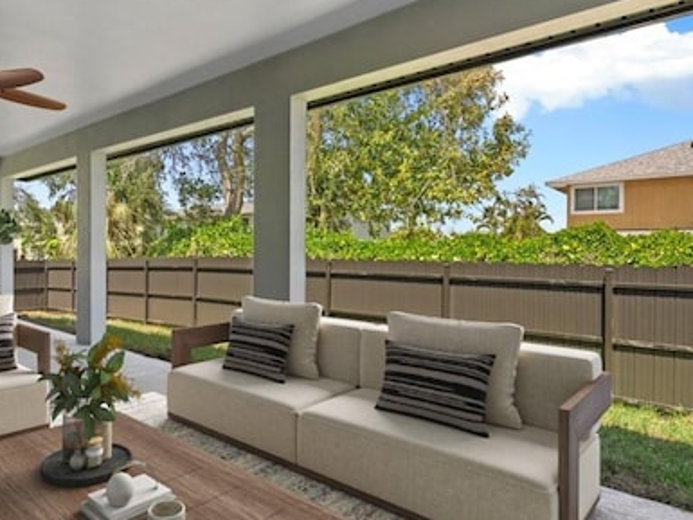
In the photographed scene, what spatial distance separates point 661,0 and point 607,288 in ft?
7.19

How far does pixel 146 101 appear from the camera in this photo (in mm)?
5300

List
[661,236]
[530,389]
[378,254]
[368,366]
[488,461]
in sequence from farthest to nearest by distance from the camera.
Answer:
1. [378,254]
2. [661,236]
3. [368,366]
4. [530,389]
5. [488,461]

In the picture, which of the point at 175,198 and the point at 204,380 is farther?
the point at 175,198

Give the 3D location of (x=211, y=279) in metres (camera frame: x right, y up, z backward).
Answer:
(-1.99, -0.29, -6.94)

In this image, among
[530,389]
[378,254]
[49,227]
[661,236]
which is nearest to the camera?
[530,389]

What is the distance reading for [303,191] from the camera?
429 cm

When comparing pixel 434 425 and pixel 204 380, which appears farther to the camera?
pixel 204 380

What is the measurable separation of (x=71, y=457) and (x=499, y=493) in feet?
5.85

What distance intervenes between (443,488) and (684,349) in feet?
8.93

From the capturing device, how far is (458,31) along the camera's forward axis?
3.36m

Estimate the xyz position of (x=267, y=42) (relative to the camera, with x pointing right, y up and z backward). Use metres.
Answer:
(-0.67, 1.79, -3.96)

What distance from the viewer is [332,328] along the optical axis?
3438mm

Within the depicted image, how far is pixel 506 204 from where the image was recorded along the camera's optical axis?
7.72 meters

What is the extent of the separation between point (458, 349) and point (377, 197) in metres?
5.35

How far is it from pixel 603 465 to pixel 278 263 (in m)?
2.62

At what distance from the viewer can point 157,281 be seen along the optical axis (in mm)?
7651

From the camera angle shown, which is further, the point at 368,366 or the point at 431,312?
the point at 431,312

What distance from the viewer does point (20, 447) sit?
2057 millimetres

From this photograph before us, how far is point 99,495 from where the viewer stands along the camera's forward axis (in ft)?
5.29

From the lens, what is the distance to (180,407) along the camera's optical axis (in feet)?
11.5

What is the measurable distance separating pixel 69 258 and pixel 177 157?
3.32m

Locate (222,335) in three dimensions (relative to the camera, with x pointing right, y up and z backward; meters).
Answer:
(-1.00, -0.60, -3.78)
